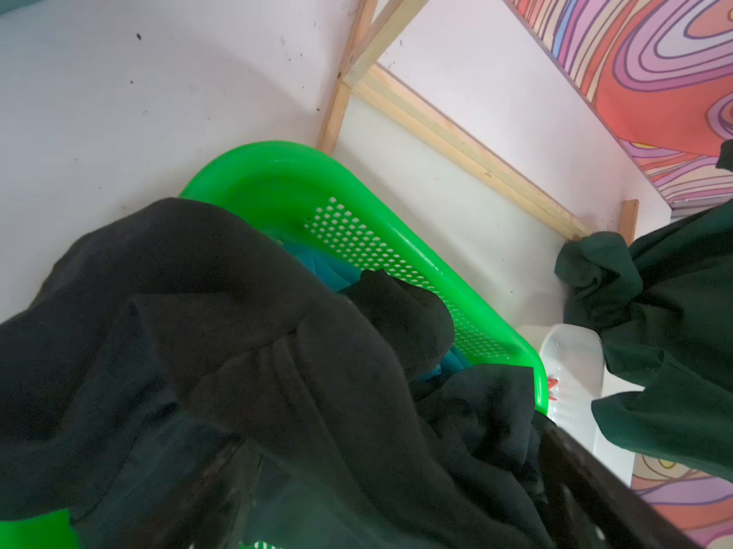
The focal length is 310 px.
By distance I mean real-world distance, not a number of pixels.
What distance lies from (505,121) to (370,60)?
0.258 metres

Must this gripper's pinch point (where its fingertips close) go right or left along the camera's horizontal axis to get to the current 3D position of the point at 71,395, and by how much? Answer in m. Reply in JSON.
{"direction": "left", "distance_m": 0.137}

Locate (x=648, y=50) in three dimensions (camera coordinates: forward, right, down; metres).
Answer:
(0.428, 0.435, -0.324)

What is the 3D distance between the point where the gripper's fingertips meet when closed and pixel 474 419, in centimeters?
21.0

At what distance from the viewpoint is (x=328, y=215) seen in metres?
0.246

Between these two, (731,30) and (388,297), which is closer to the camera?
(388,297)

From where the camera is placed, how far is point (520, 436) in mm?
262

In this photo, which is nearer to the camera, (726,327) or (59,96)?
(59,96)

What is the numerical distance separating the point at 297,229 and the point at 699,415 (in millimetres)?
434

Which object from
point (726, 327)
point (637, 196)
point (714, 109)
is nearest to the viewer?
point (726, 327)

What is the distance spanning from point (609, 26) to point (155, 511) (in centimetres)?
66.5

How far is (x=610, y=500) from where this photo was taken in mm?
60

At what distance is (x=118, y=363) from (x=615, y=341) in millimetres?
528

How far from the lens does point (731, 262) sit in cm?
36.2

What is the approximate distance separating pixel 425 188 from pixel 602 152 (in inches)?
16.96

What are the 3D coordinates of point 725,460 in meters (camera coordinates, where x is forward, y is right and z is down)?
(0.259, 0.338, 0.164)

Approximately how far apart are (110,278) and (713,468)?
1.652ft

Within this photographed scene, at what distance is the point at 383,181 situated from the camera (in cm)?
33.0

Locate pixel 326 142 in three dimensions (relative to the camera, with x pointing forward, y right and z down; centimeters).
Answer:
(28.1, -3.4, -11.2)

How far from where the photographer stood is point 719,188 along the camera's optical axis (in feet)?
2.018

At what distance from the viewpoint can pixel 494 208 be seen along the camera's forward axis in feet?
1.334

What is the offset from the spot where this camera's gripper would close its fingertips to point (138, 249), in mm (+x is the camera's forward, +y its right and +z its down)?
(62, -117, -60)

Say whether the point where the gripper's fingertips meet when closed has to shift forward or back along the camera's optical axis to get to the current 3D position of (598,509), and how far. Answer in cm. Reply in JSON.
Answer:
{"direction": "back", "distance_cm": 3.3}

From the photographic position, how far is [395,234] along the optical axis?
9.10 inches

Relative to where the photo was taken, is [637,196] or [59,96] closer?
[59,96]

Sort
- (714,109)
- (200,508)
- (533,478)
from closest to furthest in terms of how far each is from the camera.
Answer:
(200,508) → (533,478) → (714,109)

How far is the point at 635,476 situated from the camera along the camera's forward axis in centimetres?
64.5
